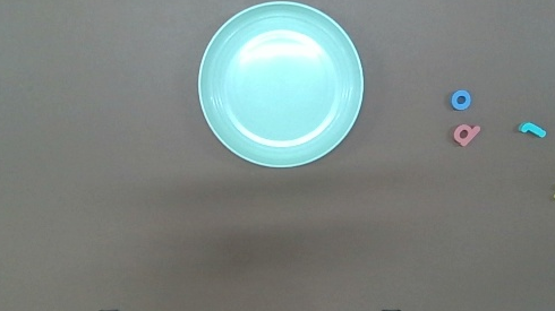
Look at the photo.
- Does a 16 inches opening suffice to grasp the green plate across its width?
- yes
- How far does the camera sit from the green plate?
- 21.5 inches
